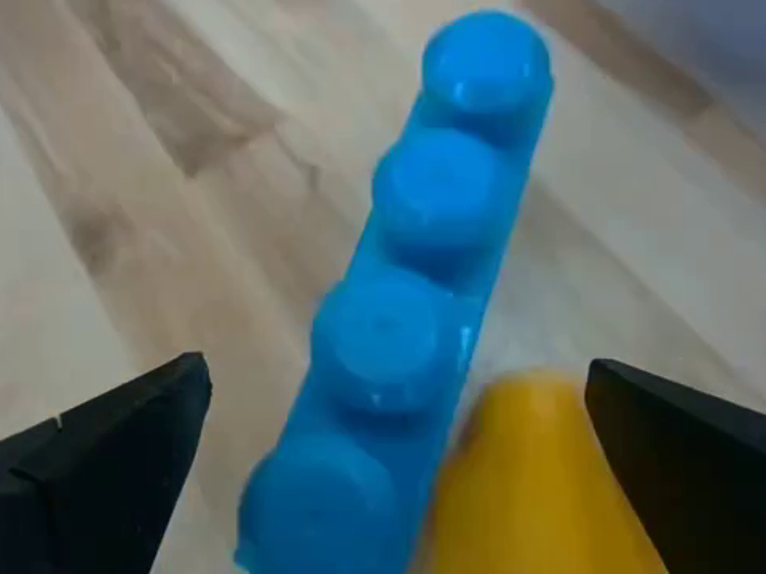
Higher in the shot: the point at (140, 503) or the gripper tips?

The gripper tips

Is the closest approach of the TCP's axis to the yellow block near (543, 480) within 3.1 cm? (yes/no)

No

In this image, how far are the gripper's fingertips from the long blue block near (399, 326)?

About 2 cm

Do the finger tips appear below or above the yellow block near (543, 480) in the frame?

Above

